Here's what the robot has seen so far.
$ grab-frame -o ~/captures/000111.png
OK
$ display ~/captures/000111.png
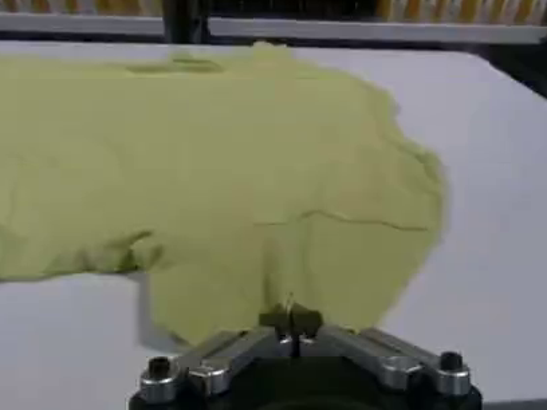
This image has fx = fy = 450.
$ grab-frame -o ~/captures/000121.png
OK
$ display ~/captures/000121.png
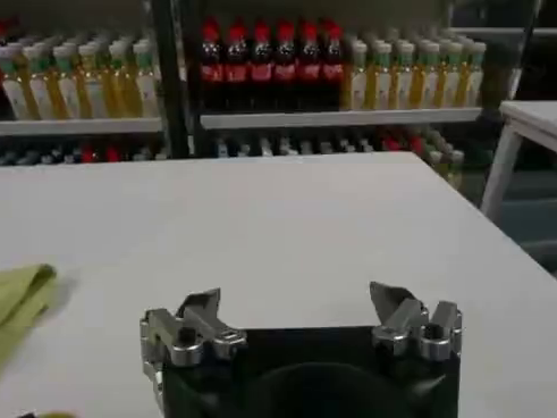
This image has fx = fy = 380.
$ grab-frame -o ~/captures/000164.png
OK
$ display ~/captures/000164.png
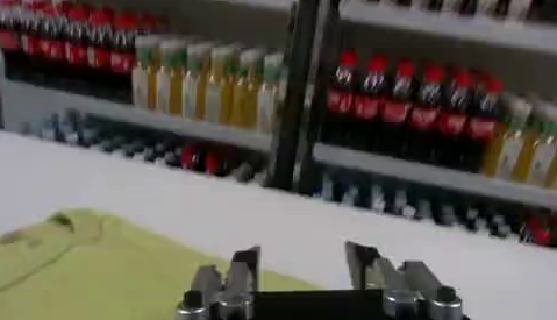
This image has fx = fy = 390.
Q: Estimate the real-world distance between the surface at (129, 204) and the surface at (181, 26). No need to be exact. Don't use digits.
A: Seventy-three centimetres.
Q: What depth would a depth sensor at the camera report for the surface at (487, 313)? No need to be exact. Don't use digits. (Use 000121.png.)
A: Thirty-four centimetres.
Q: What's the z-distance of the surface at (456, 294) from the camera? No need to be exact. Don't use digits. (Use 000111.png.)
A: Twenty-five centimetres.
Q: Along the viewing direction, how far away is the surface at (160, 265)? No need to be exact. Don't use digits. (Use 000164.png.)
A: Thirty-one centimetres.
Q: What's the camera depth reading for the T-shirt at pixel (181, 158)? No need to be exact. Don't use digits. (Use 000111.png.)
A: Thirty-six centimetres.
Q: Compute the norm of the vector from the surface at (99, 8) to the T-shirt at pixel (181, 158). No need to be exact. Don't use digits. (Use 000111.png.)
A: Ninety-three centimetres.
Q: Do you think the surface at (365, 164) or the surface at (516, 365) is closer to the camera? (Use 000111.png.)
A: The surface at (516, 365).
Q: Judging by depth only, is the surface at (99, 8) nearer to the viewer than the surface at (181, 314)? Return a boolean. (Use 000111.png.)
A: False
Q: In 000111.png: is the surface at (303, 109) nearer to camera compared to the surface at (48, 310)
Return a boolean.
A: False
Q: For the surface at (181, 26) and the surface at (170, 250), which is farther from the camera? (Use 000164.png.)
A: The surface at (181, 26).
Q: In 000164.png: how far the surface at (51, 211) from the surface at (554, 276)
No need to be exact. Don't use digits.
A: Forty-nine centimetres.
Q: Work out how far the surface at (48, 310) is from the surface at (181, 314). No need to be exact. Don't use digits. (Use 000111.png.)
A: Seven centimetres.
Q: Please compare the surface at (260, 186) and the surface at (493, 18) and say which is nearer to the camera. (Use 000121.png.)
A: The surface at (260, 186).
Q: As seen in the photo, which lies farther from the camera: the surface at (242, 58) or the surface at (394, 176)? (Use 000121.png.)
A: The surface at (242, 58).
